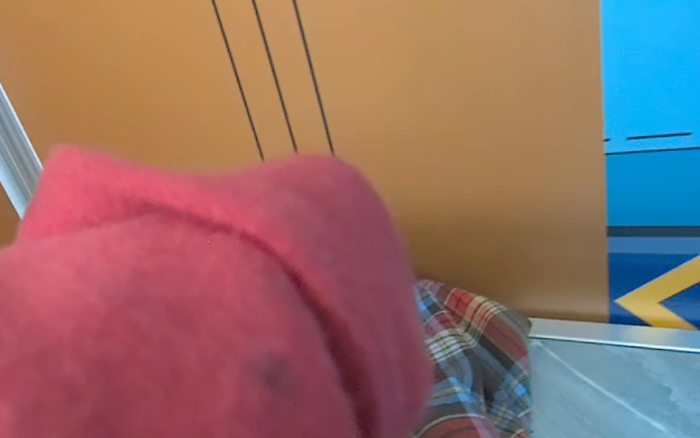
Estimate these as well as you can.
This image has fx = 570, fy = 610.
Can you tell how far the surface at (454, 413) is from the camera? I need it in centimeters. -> I'd estimate 44 centimeters.
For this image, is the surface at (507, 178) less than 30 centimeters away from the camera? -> No
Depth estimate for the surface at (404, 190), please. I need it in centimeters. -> Roughly 58 centimeters.
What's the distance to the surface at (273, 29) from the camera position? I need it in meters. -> Estimated at 0.50 meters.
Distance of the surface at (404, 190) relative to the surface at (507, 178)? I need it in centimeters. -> Straight line: 8 centimeters.
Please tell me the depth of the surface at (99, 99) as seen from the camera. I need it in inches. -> 23 inches.
